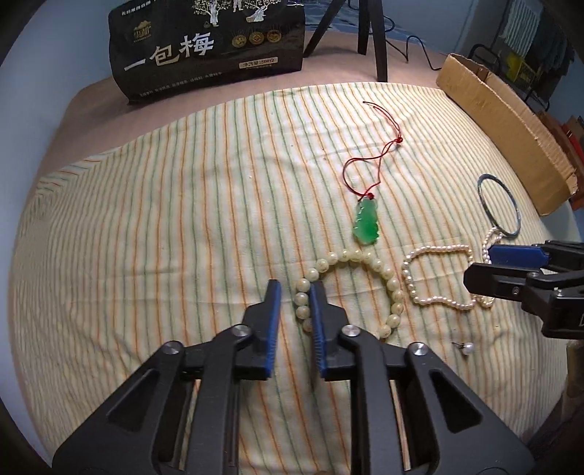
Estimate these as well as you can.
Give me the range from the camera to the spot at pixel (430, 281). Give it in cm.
Its depth is about 12.3 cm.

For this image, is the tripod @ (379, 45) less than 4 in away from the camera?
No

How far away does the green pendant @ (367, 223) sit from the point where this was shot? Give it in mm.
Looks like 138 mm.

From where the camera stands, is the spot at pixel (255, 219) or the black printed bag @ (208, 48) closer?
The spot at pixel (255, 219) is closer to the camera.

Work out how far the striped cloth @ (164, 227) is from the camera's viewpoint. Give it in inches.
About 5.3 in.

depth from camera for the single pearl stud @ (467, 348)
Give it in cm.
Looks like 10.1 cm.

